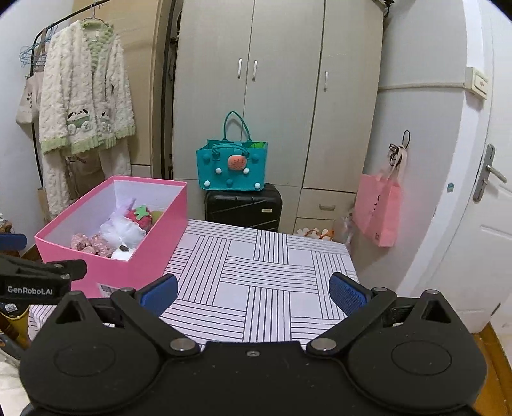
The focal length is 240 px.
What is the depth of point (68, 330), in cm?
5.1
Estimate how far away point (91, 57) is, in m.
0.690
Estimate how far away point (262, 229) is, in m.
1.132
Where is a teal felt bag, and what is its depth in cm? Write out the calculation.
Location: (228, 165)
Opposite edges: (197, 150), (266, 151)
Size in pixels = √((266 - 197)² + (151 - 150)²) = 69 px
True size ≈ 29.3 cm
Depth = focal length · true size / size in pixels = 240 · 29.3 / 69 = 101.9 cm
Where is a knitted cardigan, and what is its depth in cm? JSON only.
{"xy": [86, 100], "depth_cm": 75.1}
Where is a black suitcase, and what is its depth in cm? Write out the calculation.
Location: (253, 210)
Opposite edges: (205, 198), (281, 208)
Size in pixels = √((281 - 205)² + (208 - 198)²) = 77 px
True size ≈ 34.9 cm
Depth = focal length · true size / size in pixels = 240 · 34.9 / 77 = 108.8 cm
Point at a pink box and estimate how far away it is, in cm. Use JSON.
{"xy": [84, 217], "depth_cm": 41.0}
